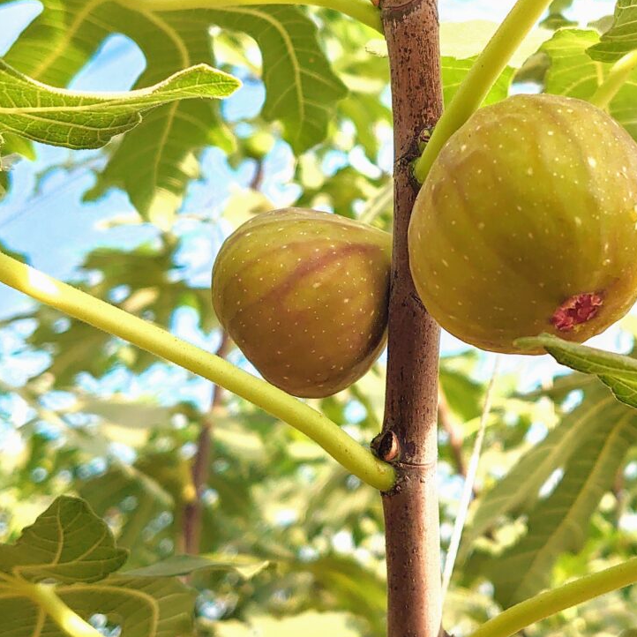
teleop here, will the ripe yellow fig seen at <535, 223> fit between the pads at 3 cm open? Write 1 for yes and 0 for no. Answer: 0
Need the farther of the ripe yellow fig seen at <535, 223> and the thin wire seen at <468, 484> from the camera. Answer: thin wire
